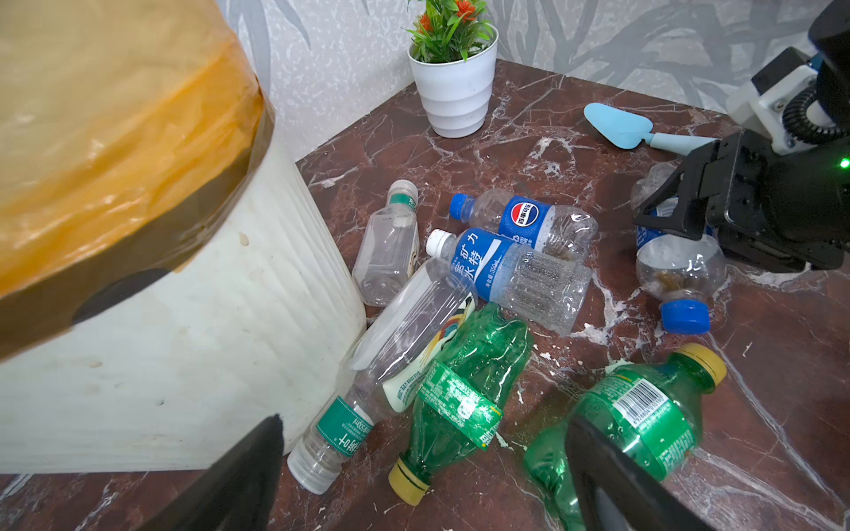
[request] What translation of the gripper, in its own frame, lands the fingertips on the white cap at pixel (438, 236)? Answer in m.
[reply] Right 0.020 m, then down 0.033 m, then forward 0.240 m
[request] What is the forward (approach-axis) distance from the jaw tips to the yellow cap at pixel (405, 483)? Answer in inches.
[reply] Roughly 2.7 in
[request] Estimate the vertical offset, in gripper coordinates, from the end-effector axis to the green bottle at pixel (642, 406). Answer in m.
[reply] Down 0.072 m
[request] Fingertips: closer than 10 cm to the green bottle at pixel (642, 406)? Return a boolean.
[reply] False
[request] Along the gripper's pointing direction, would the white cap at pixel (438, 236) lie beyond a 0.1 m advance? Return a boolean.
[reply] True
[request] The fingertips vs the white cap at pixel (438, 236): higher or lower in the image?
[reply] Lower
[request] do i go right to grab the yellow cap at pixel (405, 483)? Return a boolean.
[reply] False
